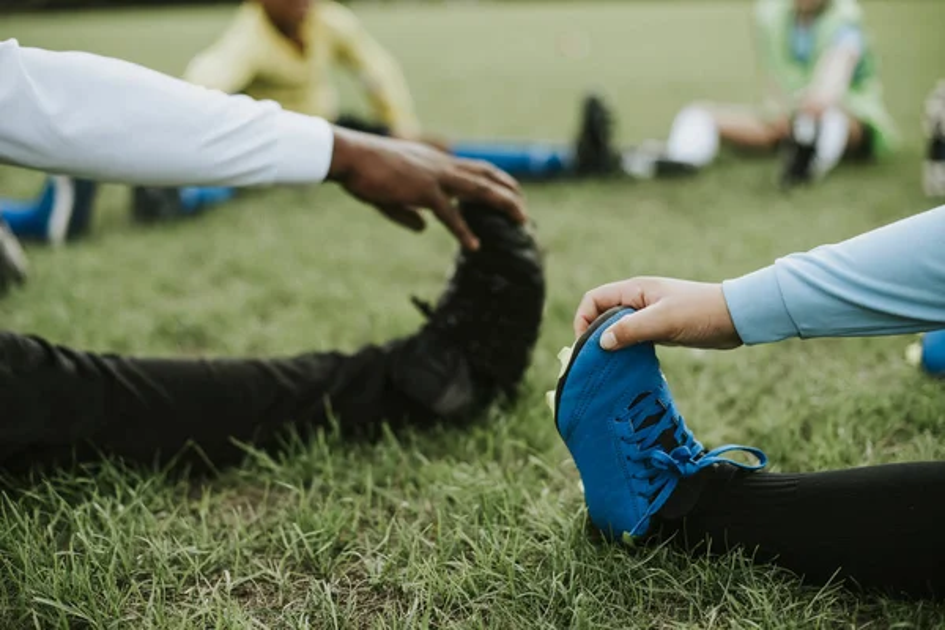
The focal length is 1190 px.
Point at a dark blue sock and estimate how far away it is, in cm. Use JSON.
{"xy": [520, 158], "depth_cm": 258.9}
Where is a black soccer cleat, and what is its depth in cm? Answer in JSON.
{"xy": [478, 322], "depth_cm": 137.8}
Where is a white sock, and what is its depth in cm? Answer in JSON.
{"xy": [830, 140], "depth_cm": 259.8}
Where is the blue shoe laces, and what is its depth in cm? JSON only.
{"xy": [676, 459], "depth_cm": 112.8}
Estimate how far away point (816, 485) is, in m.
1.092
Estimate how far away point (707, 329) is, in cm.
105.4
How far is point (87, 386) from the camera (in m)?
1.233
